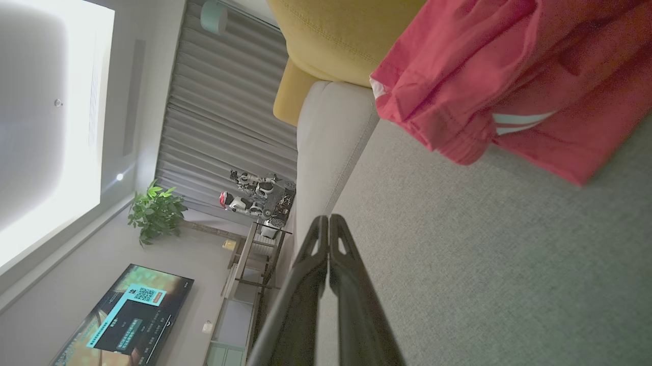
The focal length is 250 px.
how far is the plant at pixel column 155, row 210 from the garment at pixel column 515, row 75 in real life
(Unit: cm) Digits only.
385.3
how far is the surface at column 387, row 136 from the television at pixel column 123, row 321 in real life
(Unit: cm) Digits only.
299.6
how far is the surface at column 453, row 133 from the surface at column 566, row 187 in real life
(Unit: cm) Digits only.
7.1
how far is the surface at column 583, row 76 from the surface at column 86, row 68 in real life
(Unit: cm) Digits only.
360.4
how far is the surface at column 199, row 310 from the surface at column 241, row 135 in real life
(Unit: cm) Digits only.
243.6
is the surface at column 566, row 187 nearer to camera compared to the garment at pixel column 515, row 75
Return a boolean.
false
